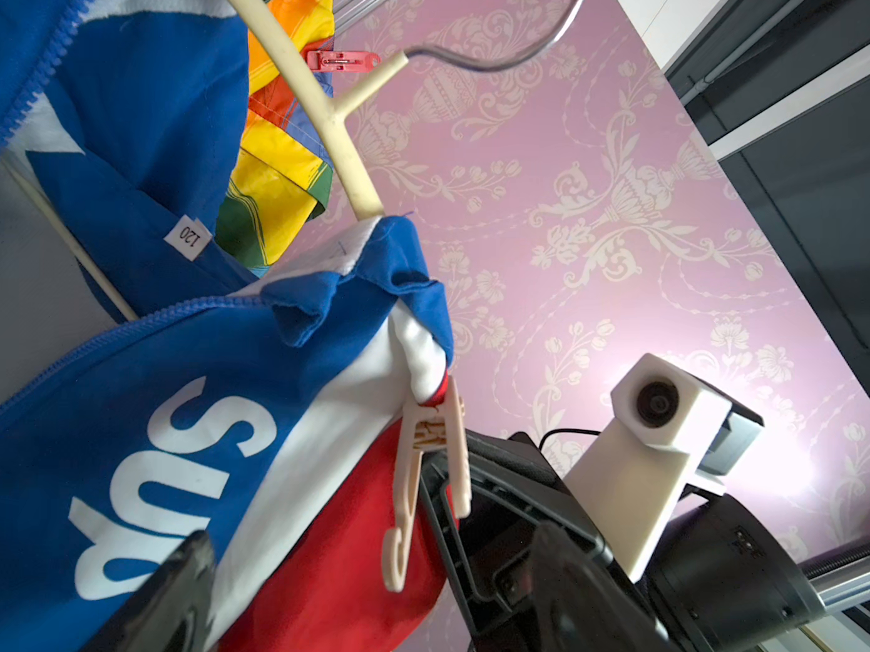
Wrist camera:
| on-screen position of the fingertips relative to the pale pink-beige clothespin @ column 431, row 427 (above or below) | below |
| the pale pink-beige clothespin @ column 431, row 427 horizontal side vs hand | right |
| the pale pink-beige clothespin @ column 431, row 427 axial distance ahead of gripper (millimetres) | 53 |
